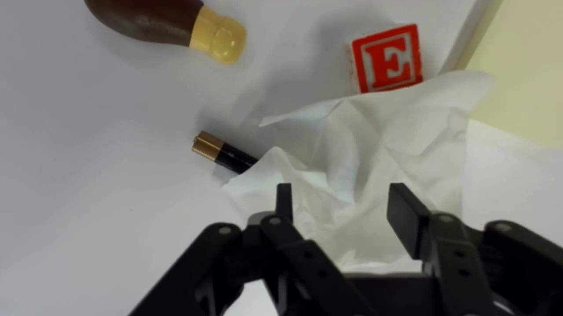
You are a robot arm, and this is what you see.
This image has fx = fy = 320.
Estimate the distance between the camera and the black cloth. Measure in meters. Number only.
Black cloth not found.
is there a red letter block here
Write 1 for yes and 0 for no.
1
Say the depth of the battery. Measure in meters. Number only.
0.194
